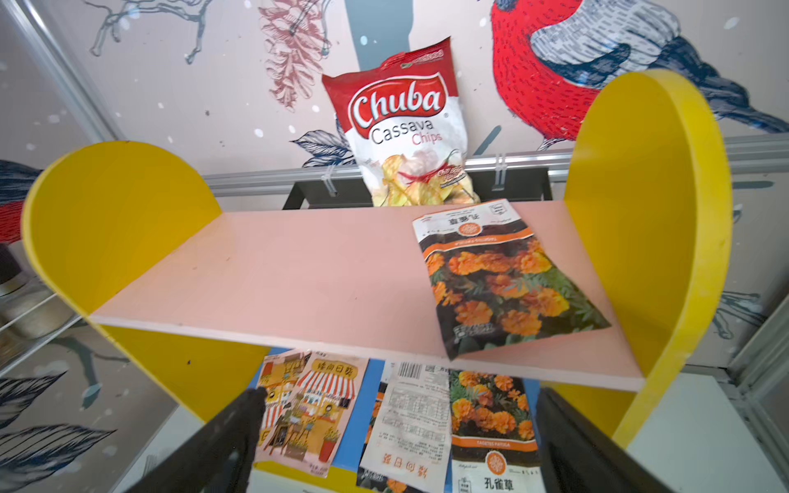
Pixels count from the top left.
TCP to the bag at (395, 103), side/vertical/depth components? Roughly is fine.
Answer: 0 centimetres to the left, 8 centimetres up and 33 centimetres forward from the fingertips.
